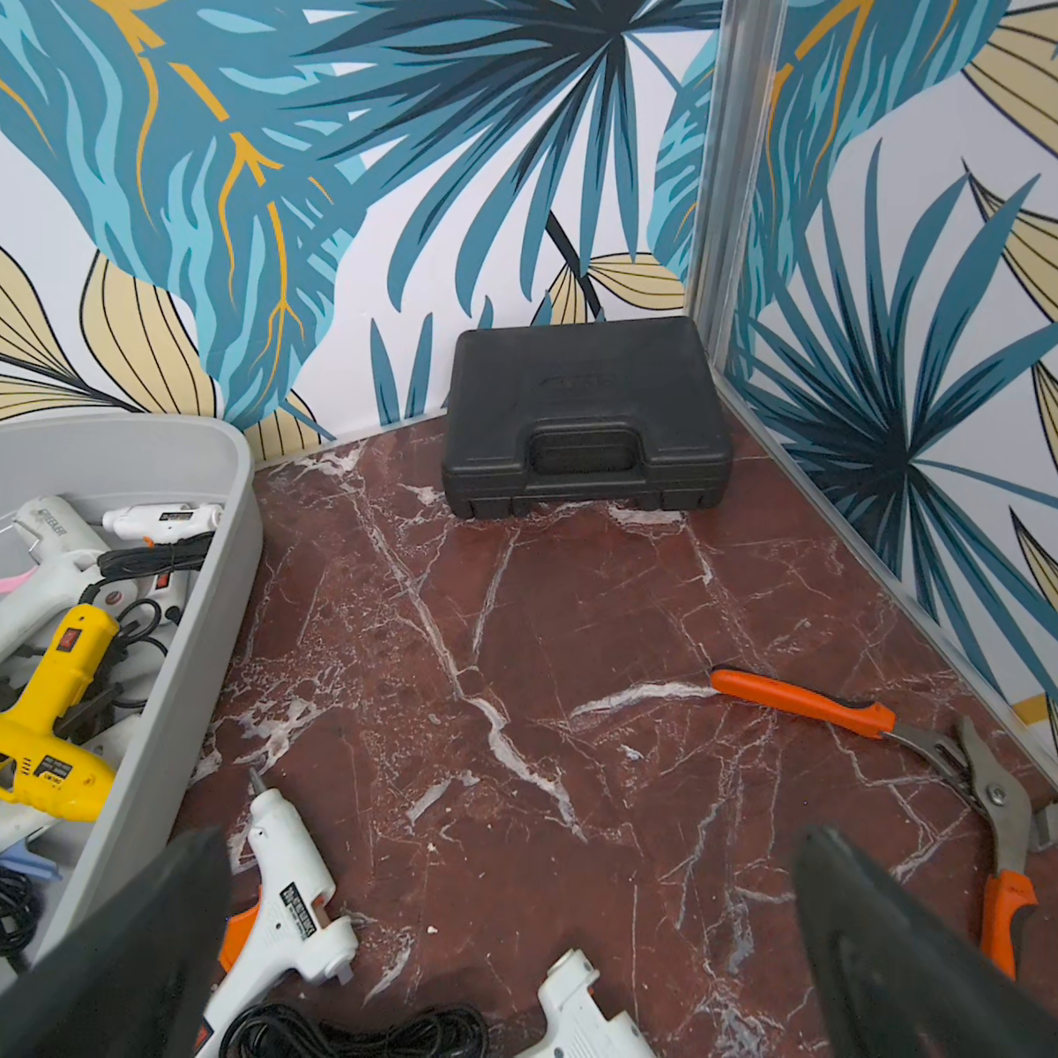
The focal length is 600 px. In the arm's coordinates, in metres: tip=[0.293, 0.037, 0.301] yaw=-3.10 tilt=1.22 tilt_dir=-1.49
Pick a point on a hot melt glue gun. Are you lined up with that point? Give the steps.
Hot melt glue gun: at (59, 777)
Where the gripper would land if lowered straight down: (567, 1033)
Gap right in the image ≈ -0.294 m
Gap up in the image ≈ 0.106 m
Image right, in the arm's axes = (cos(yaw), sin(yaw)) = (cos(-3.10), sin(-3.10)) = (-0.999, -0.042)
Image up, in the arm's axes = (-sin(yaw), cos(yaw)) = (0.042, -0.999)
Move = gap right × image right + gap up × image up = -0.294 × (-0.999, -0.042) + 0.106 × (0.042, -0.999) = (0.298, -0.094) m
Goal = tip + move = (0.293, 0.037) + (0.298, -0.094) = (0.591, -0.057) m
Distance to move = √(0.298² + (-0.094)²) = 0.312 m
Lined up (within 0.02 m)? 0.312 ≥ 0.02, so no
